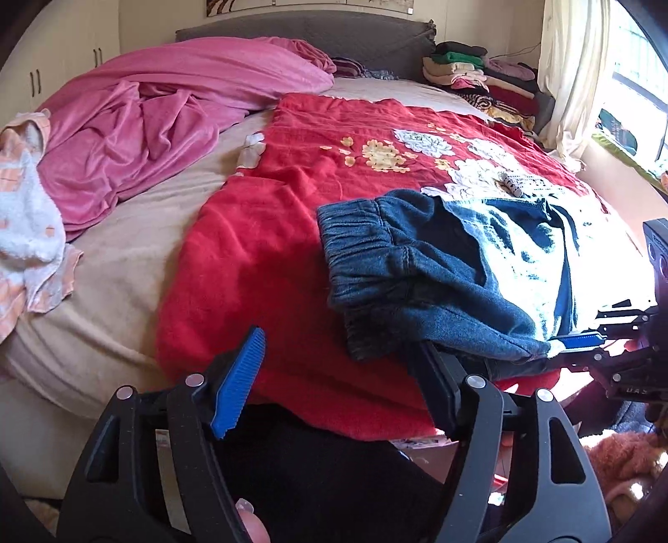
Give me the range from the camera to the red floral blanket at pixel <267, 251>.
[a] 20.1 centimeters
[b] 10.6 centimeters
[a] 20.1 centimeters
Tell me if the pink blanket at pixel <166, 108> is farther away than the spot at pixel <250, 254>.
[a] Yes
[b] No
[a] Yes
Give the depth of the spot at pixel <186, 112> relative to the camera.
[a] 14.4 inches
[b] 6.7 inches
[a] 14.4 inches
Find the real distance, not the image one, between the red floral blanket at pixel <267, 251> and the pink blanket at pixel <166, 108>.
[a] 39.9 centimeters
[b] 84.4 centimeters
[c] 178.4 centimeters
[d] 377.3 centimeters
[a] 39.9 centimeters
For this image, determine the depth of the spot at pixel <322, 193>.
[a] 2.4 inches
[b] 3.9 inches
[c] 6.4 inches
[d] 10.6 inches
[d] 10.6 inches
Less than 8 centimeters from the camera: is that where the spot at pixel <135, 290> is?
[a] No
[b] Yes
[a] No
